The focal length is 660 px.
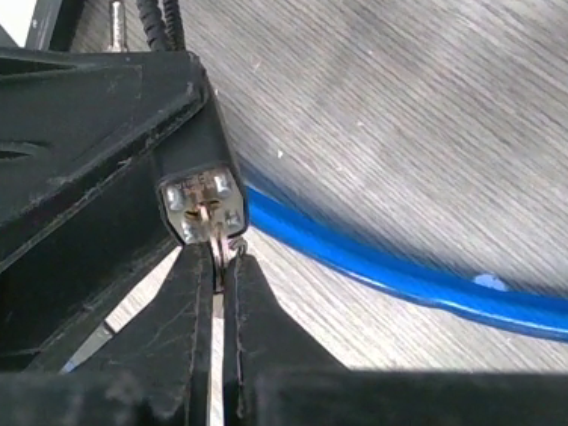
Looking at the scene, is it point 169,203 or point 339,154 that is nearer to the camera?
point 169,203

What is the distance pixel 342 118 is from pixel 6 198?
11.9 cm

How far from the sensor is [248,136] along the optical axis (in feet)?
0.796

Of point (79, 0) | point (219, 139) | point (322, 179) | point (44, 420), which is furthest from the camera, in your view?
point (79, 0)

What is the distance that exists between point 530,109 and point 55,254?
131 mm

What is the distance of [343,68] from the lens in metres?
0.207

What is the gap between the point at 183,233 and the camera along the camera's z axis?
14.5 centimetres

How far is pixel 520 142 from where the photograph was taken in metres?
0.184

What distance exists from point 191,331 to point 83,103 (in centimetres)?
6.4

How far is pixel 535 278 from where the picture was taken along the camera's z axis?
197 mm

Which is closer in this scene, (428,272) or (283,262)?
(428,272)

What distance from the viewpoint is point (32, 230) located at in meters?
0.124

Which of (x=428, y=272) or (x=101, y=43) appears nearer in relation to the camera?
(x=428, y=272)

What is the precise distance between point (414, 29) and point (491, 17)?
0.073 ft

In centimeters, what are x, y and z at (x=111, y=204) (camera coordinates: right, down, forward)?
(-4.5, -0.2, 16.7)

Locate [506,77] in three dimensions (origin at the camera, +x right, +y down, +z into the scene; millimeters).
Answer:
(59, -37, 179)

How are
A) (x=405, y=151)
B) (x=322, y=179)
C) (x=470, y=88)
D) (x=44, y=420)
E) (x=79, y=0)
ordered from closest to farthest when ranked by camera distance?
(x=44, y=420) → (x=470, y=88) → (x=405, y=151) → (x=322, y=179) → (x=79, y=0)

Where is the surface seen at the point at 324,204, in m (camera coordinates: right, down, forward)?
(0.014, -0.003, 0.234)

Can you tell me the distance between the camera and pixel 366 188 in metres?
0.221

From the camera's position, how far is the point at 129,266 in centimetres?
16.1

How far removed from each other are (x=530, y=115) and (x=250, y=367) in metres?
0.129

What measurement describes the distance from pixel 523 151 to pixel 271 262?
11.1 centimetres

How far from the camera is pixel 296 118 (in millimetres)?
226
